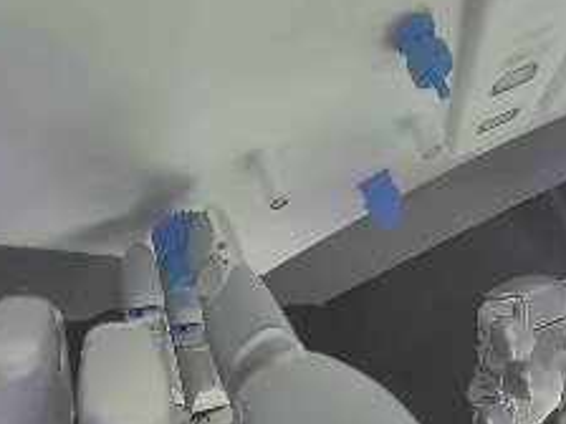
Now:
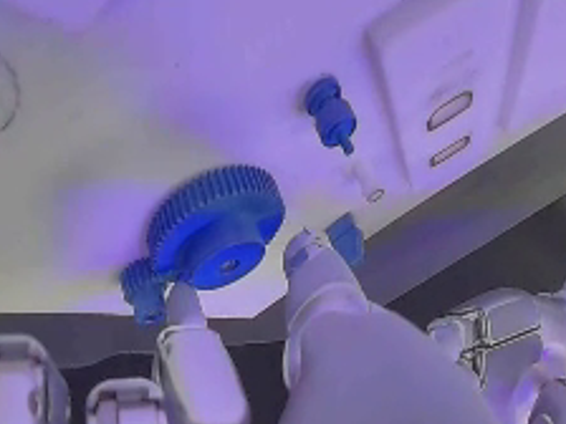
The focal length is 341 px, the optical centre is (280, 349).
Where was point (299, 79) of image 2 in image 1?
[398, 7]
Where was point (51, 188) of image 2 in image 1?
[95, 71]
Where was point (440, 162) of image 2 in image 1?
[487, 130]
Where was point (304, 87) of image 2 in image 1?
[400, 17]
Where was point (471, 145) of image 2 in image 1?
[516, 118]
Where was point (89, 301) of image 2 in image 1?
[100, 240]
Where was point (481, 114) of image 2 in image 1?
[535, 89]
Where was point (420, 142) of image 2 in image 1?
[480, 105]
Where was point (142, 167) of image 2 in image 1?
[212, 67]
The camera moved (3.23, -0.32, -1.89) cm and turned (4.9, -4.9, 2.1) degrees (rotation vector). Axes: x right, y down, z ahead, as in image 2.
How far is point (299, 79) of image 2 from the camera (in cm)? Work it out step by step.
Same point in image 1: (398, 7)
Lens distortion: too large to triangulate
Estimated depth ≈ 9.7 cm
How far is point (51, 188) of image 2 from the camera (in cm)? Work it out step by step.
Same point in image 1: (95, 71)
Lens distortion: too large to triangulate
Estimated depth ≈ 8.6 cm
